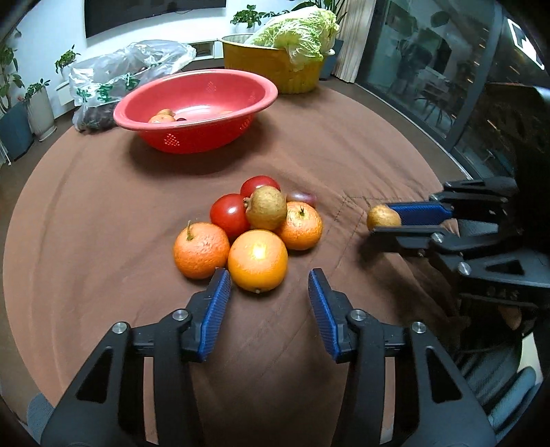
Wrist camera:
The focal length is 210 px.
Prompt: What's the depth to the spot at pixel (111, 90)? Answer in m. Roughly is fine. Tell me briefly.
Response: Along the camera's viewing axis, the spot at pixel (111, 90) is 0.20 m out.

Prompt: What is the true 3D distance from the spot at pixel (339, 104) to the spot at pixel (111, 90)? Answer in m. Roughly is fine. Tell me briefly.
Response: distance from the spot at pixel (339, 104) to the spot at pixel (111, 90) is roughly 0.40 m

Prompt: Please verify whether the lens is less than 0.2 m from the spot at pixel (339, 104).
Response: no

